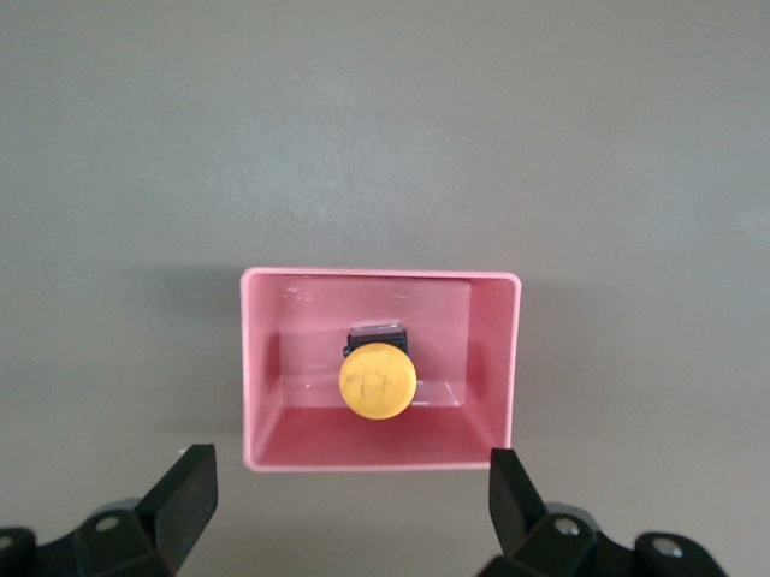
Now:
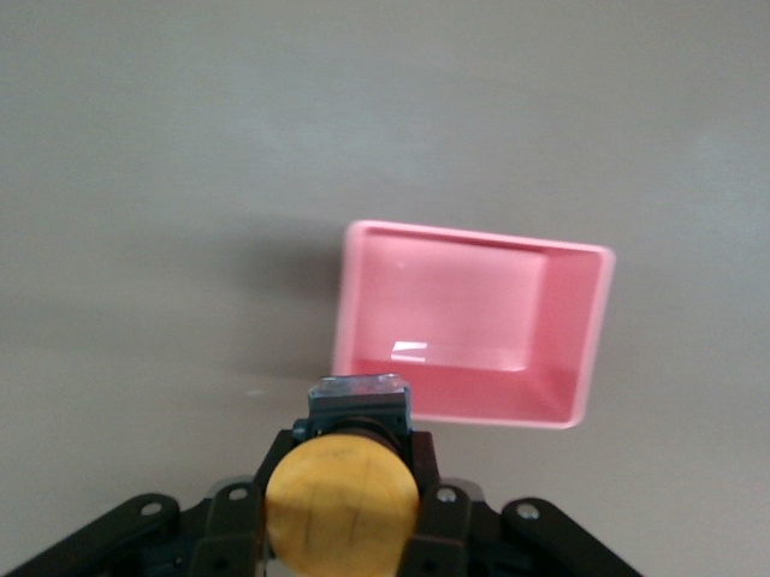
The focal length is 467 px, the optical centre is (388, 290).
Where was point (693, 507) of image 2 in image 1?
hidden
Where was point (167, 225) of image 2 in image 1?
[71, 283]
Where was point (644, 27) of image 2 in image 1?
[545, 44]
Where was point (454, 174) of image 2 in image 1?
[365, 208]
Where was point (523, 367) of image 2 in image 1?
[460, 401]
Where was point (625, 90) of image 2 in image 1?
[533, 108]
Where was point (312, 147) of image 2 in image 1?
[214, 191]
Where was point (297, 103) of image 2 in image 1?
[196, 149]
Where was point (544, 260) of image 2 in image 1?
[468, 288]
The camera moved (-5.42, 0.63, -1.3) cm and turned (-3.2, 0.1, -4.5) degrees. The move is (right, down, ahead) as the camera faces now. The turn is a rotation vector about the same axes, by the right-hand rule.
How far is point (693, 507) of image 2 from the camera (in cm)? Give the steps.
Same point in image 1: hidden, so can't triangulate
Depth ≈ 37.6 cm
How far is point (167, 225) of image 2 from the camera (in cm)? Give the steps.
Same point in image 1: (71, 283)
Lens distortion: small
With the camera's turn undone = (71, 283) rotated by (3.2, -0.1, 4.5) degrees = (71, 232)
Parallax in x = 71 − 167 = -96 px
Pixels from centre = 71 − 388 = -317 px
Depth = (focal length × move right − pixels from centre × move ahead) ÷ parallax = (467 × (-5.42) − (-317) × (-1.3)) ÷ (-96) = (-2531.14 − 412.1) ÷ (-96) = -2943.24 ÷ (-96) = 30.7 cm
